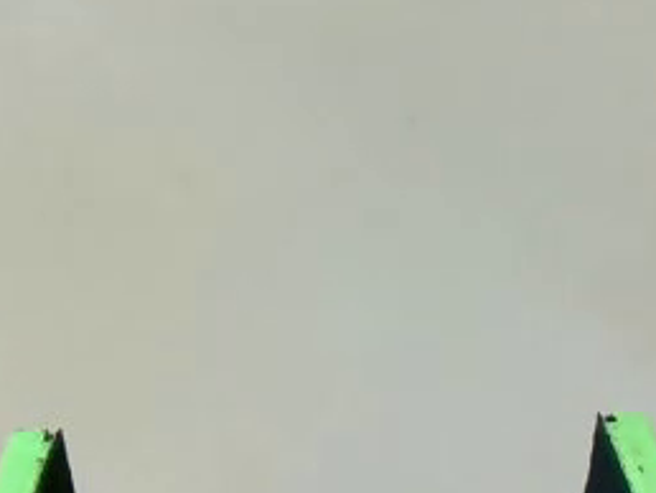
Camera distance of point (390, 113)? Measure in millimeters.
About 435 mm.
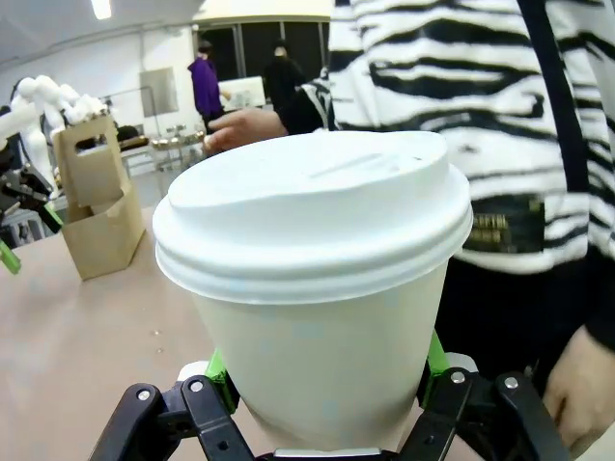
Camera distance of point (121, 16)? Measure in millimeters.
About 4109 mm.
